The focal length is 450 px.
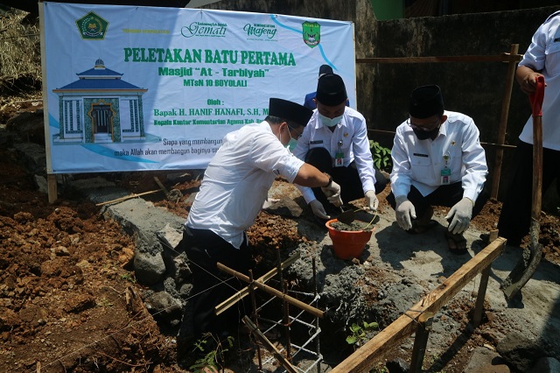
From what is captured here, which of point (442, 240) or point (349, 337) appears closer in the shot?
point (349, 337)

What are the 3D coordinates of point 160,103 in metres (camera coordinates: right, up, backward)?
(-1.29, 0.89, -4.88)

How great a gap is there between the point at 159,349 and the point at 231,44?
11.0ft

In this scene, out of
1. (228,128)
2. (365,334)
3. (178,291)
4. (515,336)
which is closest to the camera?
(515,336)

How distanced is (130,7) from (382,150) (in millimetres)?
3569

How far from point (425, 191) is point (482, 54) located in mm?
2456

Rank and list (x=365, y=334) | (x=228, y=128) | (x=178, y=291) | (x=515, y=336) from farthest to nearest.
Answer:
1. (x=228, y=128)
2. (x=178, y=291)
3. (x=365, y=334)
4. (x=515, y=336)

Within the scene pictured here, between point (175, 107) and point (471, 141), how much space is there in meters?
3.03

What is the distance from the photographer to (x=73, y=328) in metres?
3.34

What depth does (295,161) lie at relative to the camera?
3.18 meters

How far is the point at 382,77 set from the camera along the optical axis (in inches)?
252

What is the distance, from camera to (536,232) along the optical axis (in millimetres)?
3256

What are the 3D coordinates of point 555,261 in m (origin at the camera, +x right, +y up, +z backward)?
(2.47, -0.67, -4.05)

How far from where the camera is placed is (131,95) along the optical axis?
15.7ft

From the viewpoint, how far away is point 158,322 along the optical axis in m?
3.91

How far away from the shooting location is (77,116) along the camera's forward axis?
4.57 m

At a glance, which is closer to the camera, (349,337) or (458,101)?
(349,337)

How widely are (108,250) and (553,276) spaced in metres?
3.82

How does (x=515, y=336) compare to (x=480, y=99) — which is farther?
(x=480, y=99)

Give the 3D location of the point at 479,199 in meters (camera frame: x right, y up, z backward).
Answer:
(1.67, -0.11, -3.80)

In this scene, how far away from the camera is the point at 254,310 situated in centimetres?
283

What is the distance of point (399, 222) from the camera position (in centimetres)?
375

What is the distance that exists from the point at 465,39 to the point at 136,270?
464 cm
